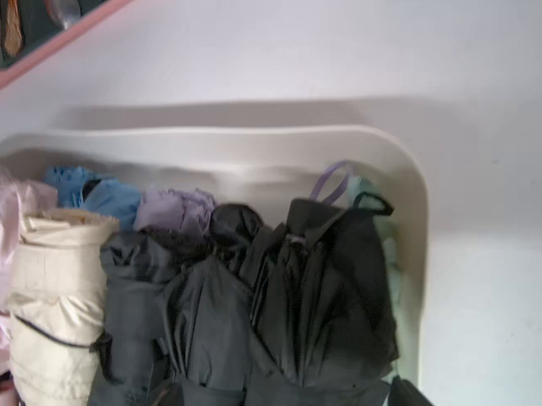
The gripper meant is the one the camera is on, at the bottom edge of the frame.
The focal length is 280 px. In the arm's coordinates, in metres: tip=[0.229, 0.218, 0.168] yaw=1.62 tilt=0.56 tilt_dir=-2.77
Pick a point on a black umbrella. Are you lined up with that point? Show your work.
Black umbrella: at (313, 292)
Spot straight below the gripper: (301, 351)
Offset right in the picture ≈ 0.006 m
Offset up in the picture ≈ 0.027 m
Picture right, in the arm's axes = (cos(yaw), sin(yaw)) = (cos(1.62), sin(1.62)) = (-0.049, 0.999)
Picture up, in the arm's axes = (-sin(yaw), cos(yaw)) = (-0.999, -0.049)
Move = offset right × picture right + offset up × picture up = 0.006 × (-0.049, 0.999) + 0.027 × (-0.999, -0.049) = (-0.027, 0.005) m
Target = tip + move = (0.229, 0.218) + (-0.027, 0.005) = (0.202, 0.223) m
Distance to move = √((-0.027)² + 0.005²) = 0.027 m
Lined up (within 0.02 m)? 0.027 ≥ 0.02, so no
